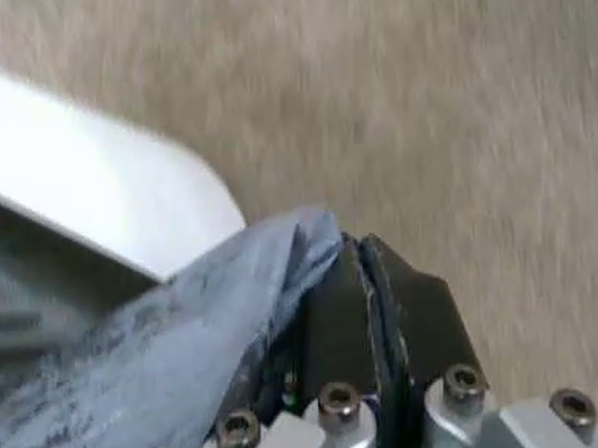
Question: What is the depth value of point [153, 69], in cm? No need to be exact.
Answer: 38 centimetres

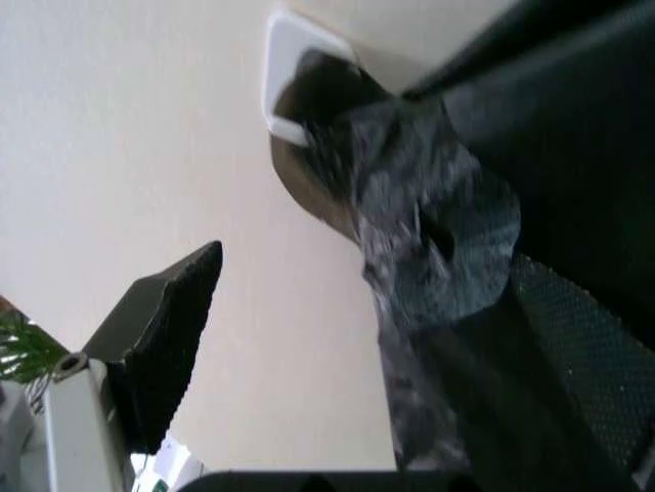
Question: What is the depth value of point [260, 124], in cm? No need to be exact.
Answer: 22 centimetres

